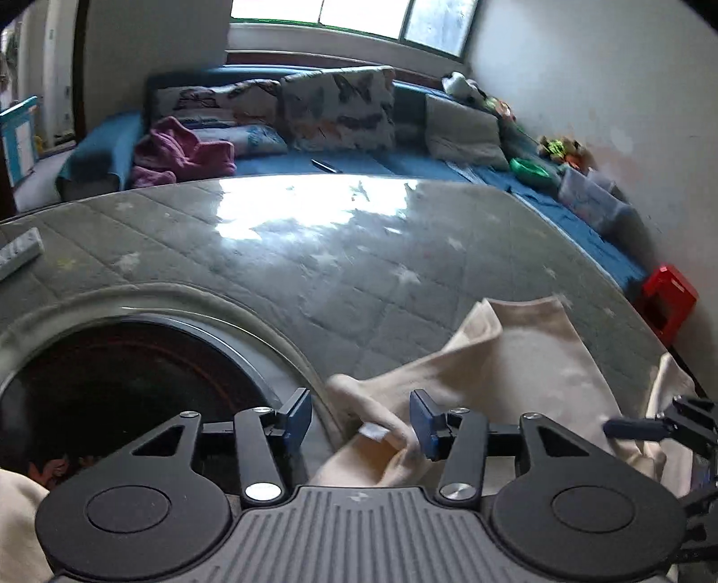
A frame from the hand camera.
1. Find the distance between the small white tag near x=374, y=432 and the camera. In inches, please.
Roughly 5.9 in.
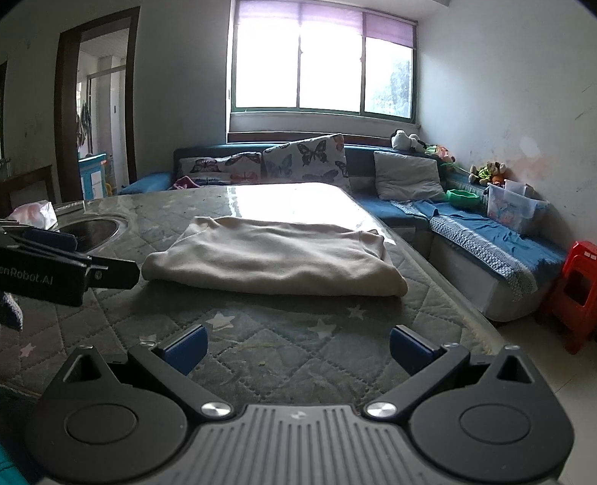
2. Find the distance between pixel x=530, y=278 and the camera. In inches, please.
Roughly 38.9 in.
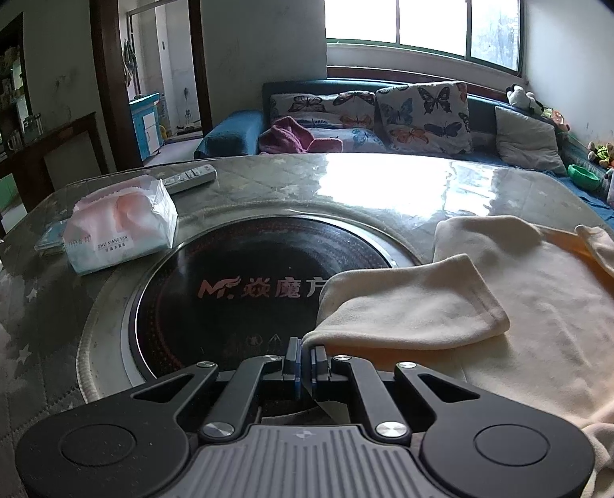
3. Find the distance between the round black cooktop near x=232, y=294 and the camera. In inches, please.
Roughly 9.2 in.
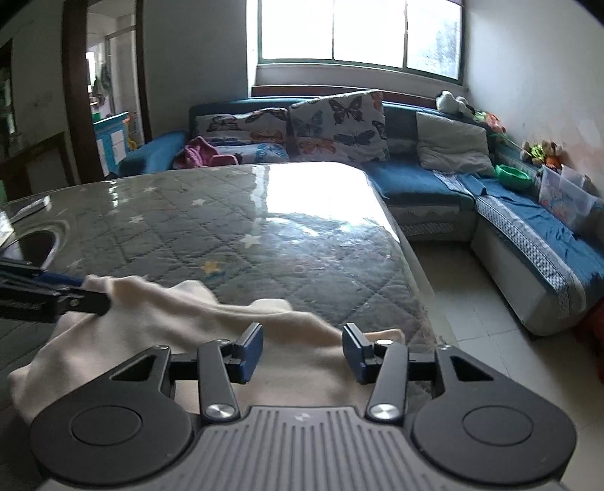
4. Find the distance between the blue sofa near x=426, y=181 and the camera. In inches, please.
Roughly 55.9 in.
